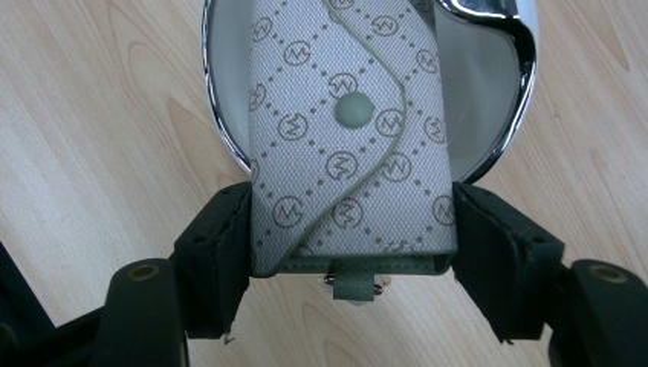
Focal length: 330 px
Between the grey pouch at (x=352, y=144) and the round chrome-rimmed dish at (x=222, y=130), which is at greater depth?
the round chrome-rimmed dish

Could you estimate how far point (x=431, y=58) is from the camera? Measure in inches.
approximately 3.7 inches

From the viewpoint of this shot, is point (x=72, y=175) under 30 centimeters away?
yes

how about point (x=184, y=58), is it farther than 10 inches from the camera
no

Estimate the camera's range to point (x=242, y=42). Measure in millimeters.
approximately 144 millimeters

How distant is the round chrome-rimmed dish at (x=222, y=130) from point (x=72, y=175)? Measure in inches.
approximately 5.0 inches

